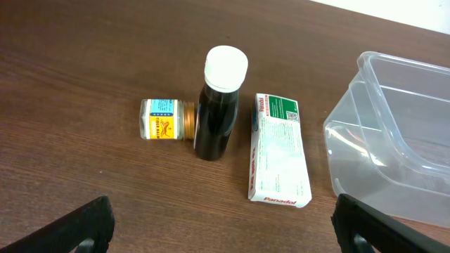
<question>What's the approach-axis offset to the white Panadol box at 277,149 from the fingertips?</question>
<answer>The white Panadol box at 277,149 is 12.1 cm ahead.</answer>
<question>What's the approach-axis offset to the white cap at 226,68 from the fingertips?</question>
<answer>The white cap at 226,68 is 9.0 cm ahead.</answer>
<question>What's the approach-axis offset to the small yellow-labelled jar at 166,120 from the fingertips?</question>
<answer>The small yellow-labelled jar at 166,120 is 12.1 cm ahead.</answer>
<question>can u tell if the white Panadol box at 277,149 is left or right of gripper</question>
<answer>That's right.</answer>
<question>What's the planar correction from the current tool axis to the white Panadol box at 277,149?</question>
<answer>Move the gripper 5.1 cm to the right and 4.6 cm down.</answer>
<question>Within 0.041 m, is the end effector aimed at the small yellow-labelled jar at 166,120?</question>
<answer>no</answer>
